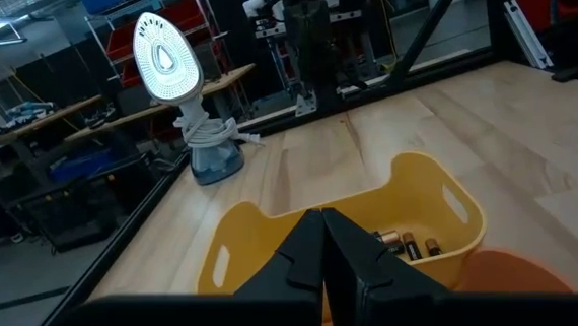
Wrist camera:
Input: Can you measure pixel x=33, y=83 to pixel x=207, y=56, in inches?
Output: 92.3 in
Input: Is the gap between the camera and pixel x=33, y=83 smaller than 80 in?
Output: no
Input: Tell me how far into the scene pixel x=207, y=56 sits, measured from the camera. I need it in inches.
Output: 133.0 in
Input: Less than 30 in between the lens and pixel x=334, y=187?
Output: yes
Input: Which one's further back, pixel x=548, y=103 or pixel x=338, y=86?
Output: pixel x=338, y=86
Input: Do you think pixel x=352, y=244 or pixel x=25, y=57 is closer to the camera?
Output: pixel x=352, y=244
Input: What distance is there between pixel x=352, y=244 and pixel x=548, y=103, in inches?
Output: 20.6 in
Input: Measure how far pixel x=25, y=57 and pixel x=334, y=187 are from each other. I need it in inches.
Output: 194.0 in
